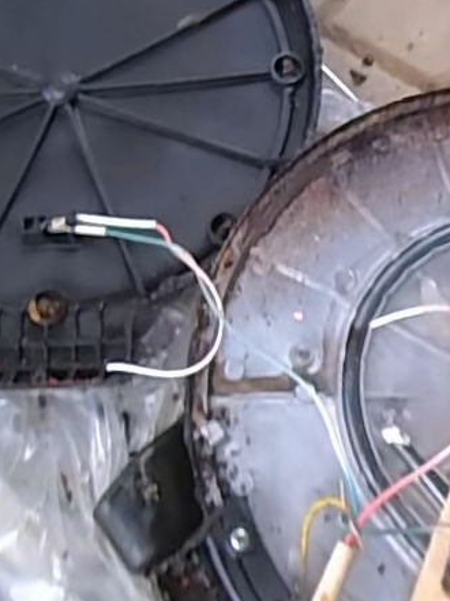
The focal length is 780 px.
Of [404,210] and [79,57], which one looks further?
[79,57]

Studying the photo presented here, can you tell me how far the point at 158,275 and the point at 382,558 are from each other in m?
0.18

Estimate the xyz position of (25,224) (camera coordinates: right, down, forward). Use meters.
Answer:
(-0.117, -0.045, 0.447)

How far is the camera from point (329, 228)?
1.300 feet

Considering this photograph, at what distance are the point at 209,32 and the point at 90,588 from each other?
32.8 centimetres

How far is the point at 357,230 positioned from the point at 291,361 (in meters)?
0.08

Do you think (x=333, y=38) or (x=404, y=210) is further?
(x=333, y=38)

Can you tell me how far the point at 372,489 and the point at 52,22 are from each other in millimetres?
342

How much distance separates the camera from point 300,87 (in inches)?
18.31

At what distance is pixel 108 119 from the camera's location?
0.47 meters

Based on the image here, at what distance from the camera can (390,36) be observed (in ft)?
1.64

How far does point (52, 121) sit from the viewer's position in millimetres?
469

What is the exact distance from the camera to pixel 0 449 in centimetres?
40.6

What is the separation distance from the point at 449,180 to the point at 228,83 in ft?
0.50

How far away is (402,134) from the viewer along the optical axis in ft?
1.34

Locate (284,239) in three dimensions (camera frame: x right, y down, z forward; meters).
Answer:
(0.030, -0.032, 0.395)

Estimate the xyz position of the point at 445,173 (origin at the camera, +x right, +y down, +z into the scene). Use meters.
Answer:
(0.114, -0.066, 0.402)

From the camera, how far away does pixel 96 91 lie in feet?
1.56

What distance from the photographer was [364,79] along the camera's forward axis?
491mm

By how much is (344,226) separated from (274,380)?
87 mm
